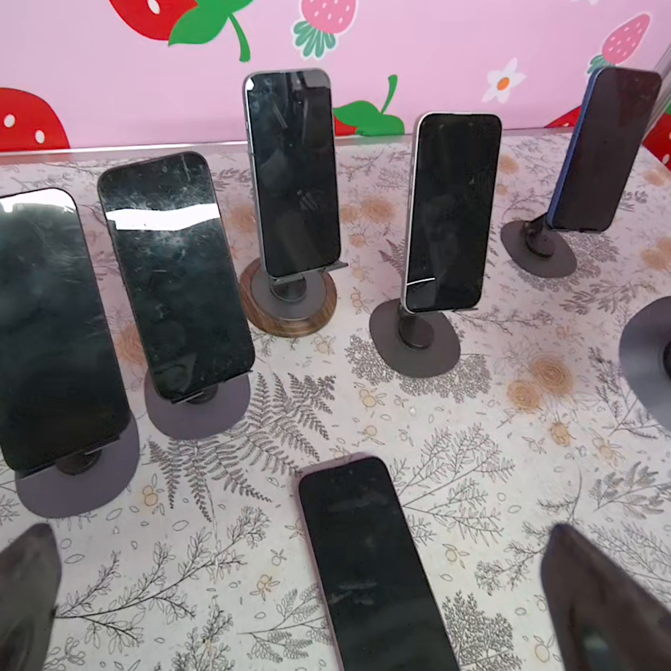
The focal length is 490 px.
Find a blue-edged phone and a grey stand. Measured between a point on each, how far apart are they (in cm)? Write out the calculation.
Blue-edged phone: pixel (623, 92), depth ≈ 45.1 cm
Grey stand: pixel (419, 344), depth ≈ 44.6 cm
Difference across the image ≈ 28.8 cm
Depth difference = 45.1 − 44.6 = 0.5 cm
Distance = √(difference across the image² + depth difference²) = √(28.8² + 0.5²) = 28.8 cm
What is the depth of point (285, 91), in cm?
36.5
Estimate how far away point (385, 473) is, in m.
0.362
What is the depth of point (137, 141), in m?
0.601
